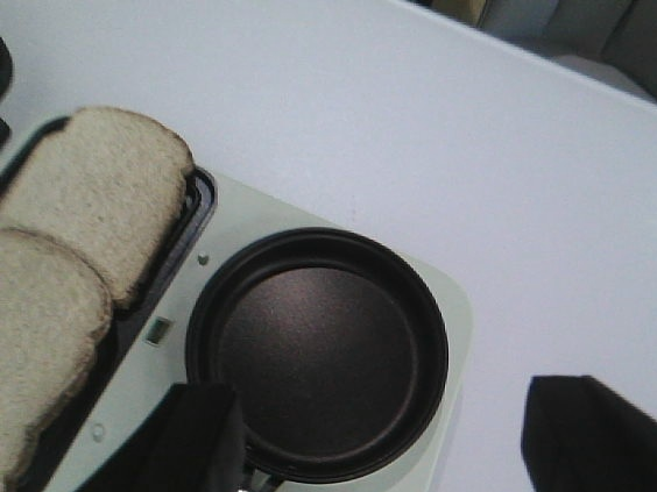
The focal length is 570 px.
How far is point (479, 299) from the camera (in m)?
0.480
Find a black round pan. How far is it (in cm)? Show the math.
Pixel: (317, 350)
Edges: (243, 247), (398, 456)
Size in pixels = √((398 − 243)² + (456 − 247)²) = 260 px
Actual size ≈ 16.2 cm
Depth = focal length × actual size / size in pixels = 570 × 16.2 / 260 = 35.5 cm
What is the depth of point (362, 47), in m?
0.575
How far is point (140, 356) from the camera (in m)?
0.356
